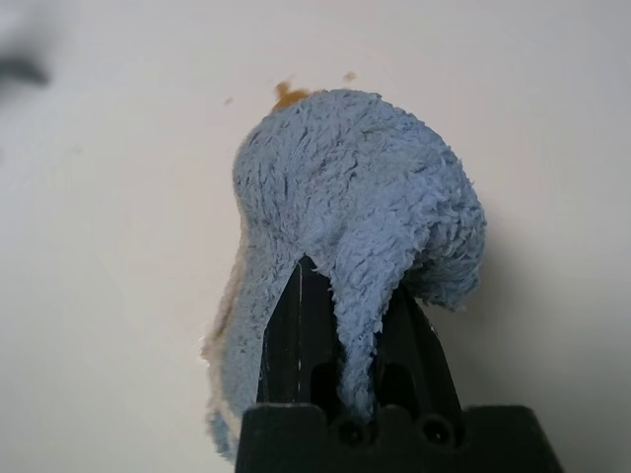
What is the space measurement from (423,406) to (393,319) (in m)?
0.021

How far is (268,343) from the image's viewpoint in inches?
3.46

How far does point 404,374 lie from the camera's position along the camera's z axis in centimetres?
7.8

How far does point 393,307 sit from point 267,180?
5.9 cm

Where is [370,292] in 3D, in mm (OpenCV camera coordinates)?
(13, 12, 87)

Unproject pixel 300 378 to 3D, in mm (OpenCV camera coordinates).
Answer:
(-2, 28, 76)

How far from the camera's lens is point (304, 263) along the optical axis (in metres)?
0.106

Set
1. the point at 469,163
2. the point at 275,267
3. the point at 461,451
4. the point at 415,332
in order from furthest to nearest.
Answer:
1. the point at 469,163
2. the point at 275,267
3. the point at 415,332
4. the point at 461,451

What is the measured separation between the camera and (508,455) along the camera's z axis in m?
0.061

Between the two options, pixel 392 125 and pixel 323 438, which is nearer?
pixel 323 438

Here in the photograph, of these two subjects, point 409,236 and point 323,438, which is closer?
point 323,438

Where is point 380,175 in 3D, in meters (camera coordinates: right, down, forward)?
(0.018, -0.016, 0.102)

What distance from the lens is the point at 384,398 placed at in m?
0.085

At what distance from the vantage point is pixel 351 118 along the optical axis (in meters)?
0.114

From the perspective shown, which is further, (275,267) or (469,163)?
(469,163)

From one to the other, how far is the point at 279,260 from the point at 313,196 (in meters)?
0.026

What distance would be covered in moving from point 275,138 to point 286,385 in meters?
0.080

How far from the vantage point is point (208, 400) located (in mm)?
199

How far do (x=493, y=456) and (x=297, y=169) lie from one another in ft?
0.284

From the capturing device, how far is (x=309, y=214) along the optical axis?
0.110 metres

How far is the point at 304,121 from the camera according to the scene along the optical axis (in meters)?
0.122

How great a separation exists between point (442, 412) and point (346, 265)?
37 millimetres

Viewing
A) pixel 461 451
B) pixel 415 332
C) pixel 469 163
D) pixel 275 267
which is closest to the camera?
pixel 461 451
